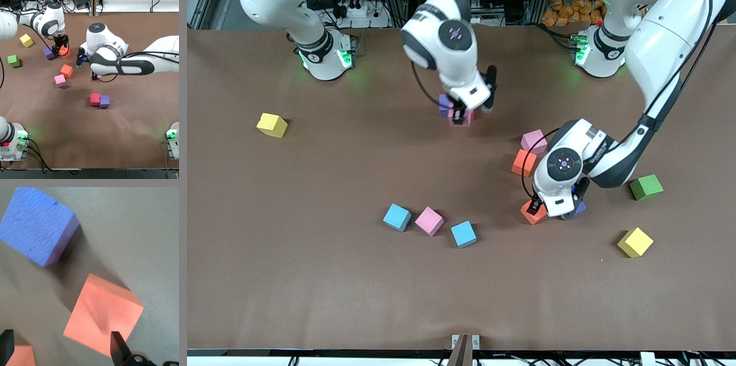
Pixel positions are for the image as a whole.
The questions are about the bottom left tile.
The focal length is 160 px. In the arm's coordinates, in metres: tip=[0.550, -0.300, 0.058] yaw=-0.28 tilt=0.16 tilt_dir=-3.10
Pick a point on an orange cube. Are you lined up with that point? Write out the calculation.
Orange cube: pixel (103, 313)
Spot straight below the gripper: (63, 336)
Offset right in the image ~ 0.040 m
Offset up in the image ~ 0.027 m
Image right, in the arm's axes = (cos(yaw), sin(yaw)) = (cos(-0.28), sin(-0.28)) = (0.961, -0.276)
Image up, in the arm's axes = (-sin(yaw), cos(yaw)) = (0.276, 0.961)
Move = offset right * image right + offset up * image up = 0.040 * (0.961, -0.276) + 0.027 * (0.276, 0.961) = (0.046, 0.015) m
Goal = tip + move = (0.550, -0.300) + (0.046, 0.015) = (0.596, -0.285) m
Distance to move = sqrt(0.046**2 + 0.015**2) = 0.048 m
Lined up (within 0.02 m)? 0.048 >= 0.02, so no
